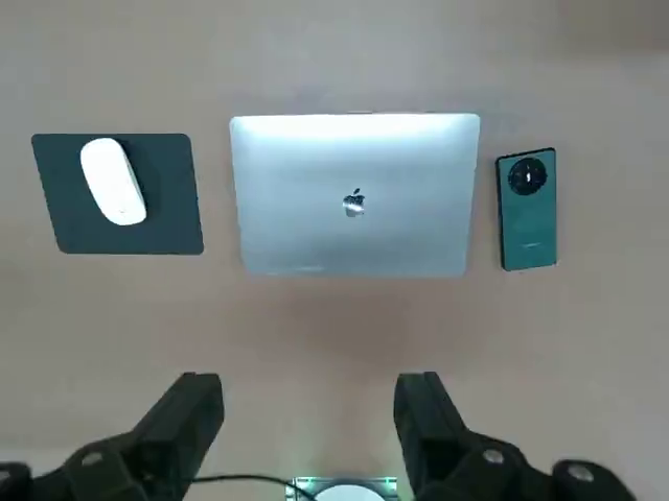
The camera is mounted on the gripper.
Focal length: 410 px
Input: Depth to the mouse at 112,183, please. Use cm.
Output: 50.9 centimeters
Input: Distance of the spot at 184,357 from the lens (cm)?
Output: 62.8 centimeters
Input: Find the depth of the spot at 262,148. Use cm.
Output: 51.0 centimeters
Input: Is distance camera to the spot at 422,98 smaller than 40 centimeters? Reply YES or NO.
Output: NO
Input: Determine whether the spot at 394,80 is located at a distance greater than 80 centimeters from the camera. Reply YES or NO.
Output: NO
